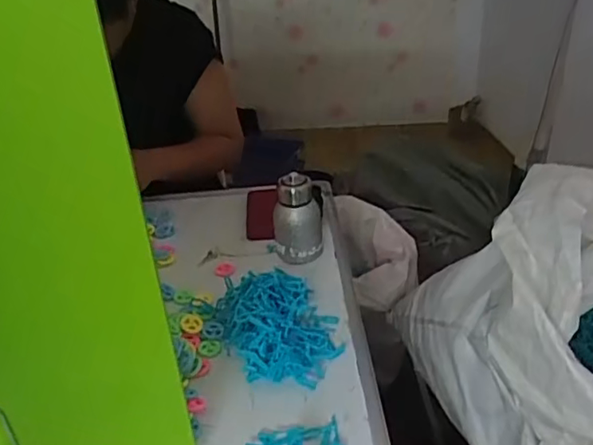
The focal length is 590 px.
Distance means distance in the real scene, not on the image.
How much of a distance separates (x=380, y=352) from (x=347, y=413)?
606mm

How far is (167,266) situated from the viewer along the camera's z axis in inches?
36.67

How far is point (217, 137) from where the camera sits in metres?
1.21

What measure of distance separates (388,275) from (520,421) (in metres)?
0.52

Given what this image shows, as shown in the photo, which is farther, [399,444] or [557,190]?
[399,444]

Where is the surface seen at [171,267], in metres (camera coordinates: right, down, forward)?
(-0.199, 0.072, 0.939)

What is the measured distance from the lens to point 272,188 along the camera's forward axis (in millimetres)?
1076

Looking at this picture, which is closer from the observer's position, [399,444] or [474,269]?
[474,269]

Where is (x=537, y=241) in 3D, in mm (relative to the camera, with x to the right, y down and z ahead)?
(251, 20, 615)

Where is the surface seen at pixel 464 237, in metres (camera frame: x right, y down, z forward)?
(0.428, 0.038, 1.504)

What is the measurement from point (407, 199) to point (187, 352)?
0.96 meters

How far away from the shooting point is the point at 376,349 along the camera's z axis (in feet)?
4.02

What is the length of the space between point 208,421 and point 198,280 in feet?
1.11

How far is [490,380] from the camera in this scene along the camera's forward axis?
2.544ft

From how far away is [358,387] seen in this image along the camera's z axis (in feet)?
2.22

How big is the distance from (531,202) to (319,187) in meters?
0.46

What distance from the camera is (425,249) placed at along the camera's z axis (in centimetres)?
146.6

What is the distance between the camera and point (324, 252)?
0.89 meters

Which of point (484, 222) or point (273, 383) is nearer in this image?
point (273, 383)

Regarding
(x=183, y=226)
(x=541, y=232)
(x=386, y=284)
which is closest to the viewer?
(x=541, y=232)

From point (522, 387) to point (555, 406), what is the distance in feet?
0.13

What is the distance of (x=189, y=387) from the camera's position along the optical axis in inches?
27.38

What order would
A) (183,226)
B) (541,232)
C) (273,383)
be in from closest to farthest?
(541,232) < (273,383) < (183,226)
